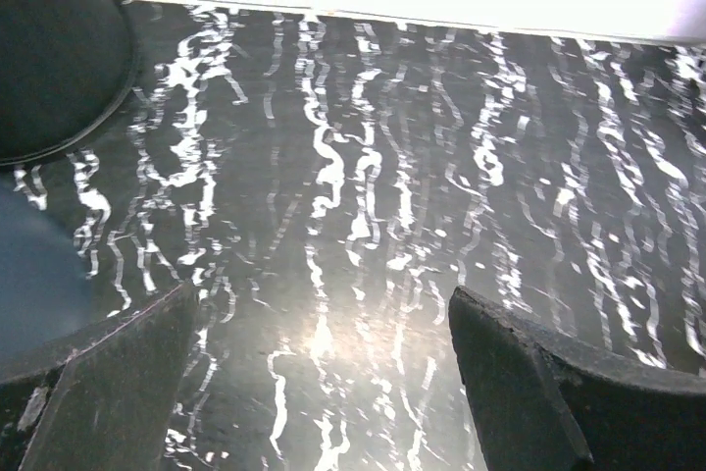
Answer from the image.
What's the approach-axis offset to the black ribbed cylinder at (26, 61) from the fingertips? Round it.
~22cm
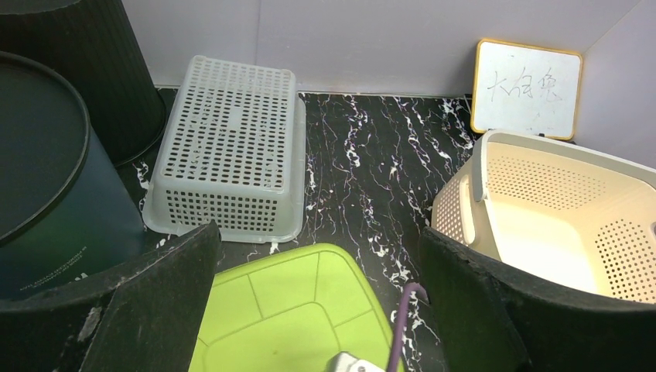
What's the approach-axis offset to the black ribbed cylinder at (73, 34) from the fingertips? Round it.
~31cm
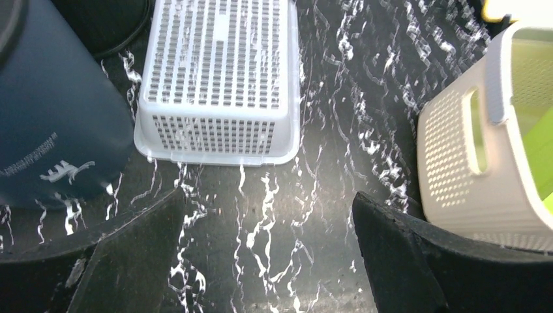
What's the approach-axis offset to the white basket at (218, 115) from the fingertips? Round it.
~20cm
